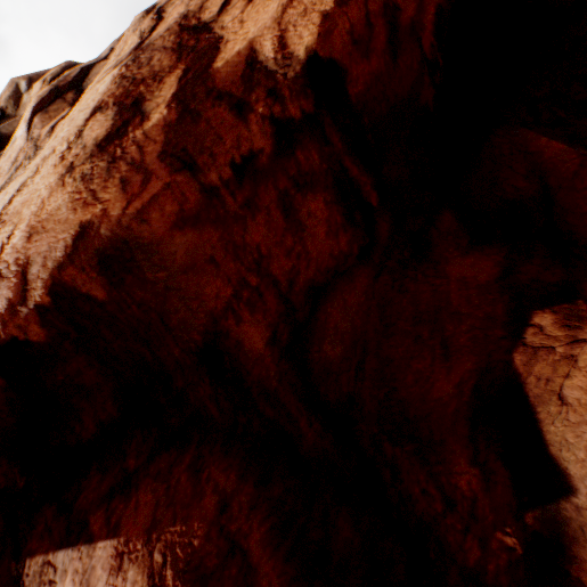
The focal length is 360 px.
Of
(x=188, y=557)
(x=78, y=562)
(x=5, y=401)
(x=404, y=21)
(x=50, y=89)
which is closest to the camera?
(x=188, y=557)

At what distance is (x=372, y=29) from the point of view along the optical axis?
11.2 feet

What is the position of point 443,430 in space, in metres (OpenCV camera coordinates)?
(1.15, 1.04, 2.65)

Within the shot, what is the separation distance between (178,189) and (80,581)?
312cm

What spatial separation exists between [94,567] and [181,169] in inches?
125

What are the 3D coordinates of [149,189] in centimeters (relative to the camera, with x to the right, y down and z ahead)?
(-119, -86, 319)

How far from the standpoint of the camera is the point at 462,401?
259cm

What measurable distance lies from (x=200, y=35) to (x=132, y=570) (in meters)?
5.02

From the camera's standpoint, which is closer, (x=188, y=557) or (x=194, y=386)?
(x=188, y=557)

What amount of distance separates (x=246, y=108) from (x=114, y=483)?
3430mm

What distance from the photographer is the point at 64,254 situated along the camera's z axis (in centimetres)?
314

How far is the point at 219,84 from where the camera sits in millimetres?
3440

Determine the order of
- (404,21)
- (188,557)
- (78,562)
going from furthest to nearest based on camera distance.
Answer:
(404,21), (78,562), (188,557)

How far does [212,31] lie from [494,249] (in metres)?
3.62

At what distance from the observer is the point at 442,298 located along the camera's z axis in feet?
9.52

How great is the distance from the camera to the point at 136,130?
3443 millimetres

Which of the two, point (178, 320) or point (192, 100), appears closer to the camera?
point (178, 320)

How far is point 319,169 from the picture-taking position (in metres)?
3.30

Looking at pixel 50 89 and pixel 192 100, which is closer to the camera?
pixel 192 100

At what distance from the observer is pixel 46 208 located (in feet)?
11.1

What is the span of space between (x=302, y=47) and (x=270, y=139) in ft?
2.79

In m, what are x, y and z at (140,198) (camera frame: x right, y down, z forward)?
(-1.26, -0.78, 3.17)

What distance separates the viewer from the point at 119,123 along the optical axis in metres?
3.62
